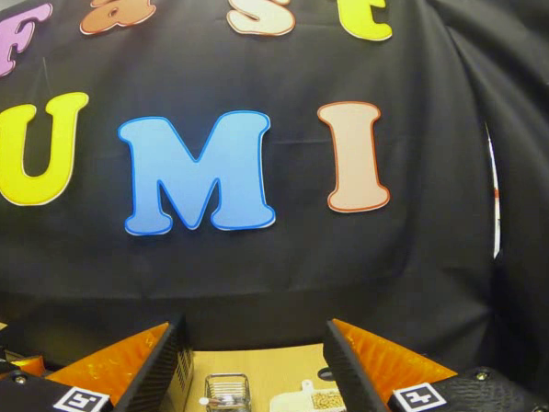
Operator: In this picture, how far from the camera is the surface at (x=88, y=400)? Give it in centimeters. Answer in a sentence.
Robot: Relative to the camera, the surface at (x=88, y=400) sits at a depth of 5.5 centimeters.
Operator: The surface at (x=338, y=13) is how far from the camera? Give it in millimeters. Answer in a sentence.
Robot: In camera coordinates, the surface at (x=338, y=13) has a depth of 680 millimeters.
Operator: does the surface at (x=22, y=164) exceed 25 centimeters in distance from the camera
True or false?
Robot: true
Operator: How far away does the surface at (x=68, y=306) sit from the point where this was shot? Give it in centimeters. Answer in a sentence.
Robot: From the lens, the surface at (x=68, y=306) is about 58.2 centimeters away.
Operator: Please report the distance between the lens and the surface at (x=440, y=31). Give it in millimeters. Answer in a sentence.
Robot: From where the picture was taken, the surface at (x=440, y=31) is about 660 millimeters away.
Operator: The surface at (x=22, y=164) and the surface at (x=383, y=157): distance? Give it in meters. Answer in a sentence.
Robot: Taking depth into account, the surface at (x=22, y=164) and the surface at (x=383, y=157) are 0.926 meters apart.
